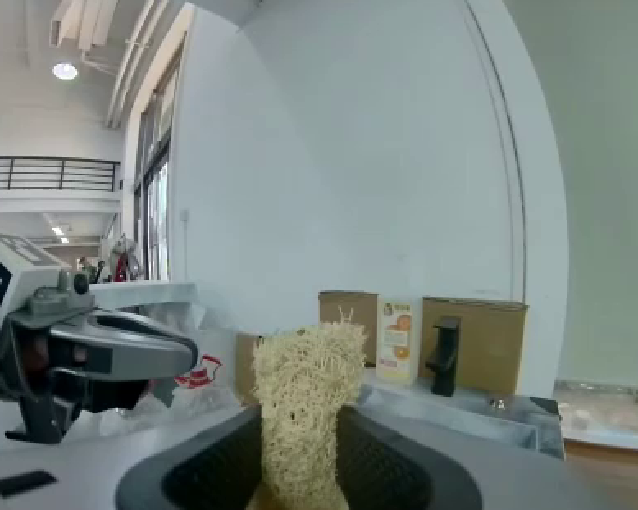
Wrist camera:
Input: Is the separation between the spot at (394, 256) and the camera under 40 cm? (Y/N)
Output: N
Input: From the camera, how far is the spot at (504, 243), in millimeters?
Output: 518 mm
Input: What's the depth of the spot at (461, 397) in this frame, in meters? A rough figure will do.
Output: 0.44 m
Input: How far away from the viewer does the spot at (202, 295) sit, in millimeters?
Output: 1522 mm
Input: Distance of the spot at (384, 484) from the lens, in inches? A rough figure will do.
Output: 2 in
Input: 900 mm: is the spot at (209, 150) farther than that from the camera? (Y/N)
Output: Y
